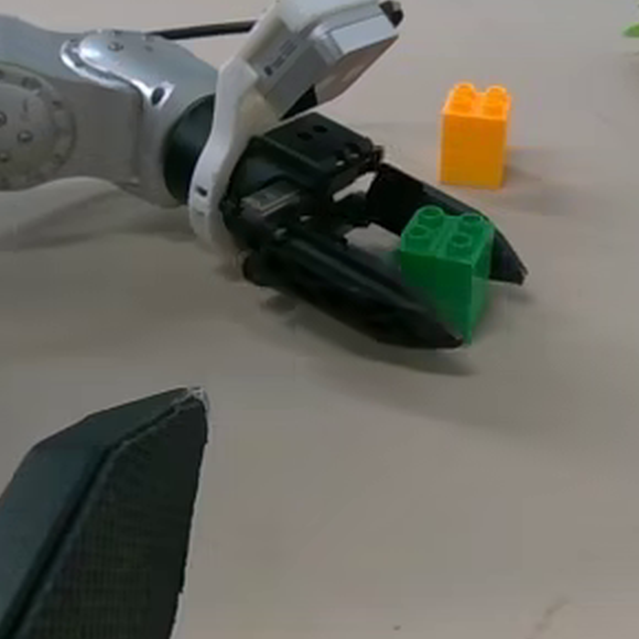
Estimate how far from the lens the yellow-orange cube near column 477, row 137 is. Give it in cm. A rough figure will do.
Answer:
40 centimetres
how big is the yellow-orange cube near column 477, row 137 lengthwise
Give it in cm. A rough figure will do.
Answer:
5 centimetres
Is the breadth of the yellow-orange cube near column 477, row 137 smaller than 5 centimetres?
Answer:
Yes
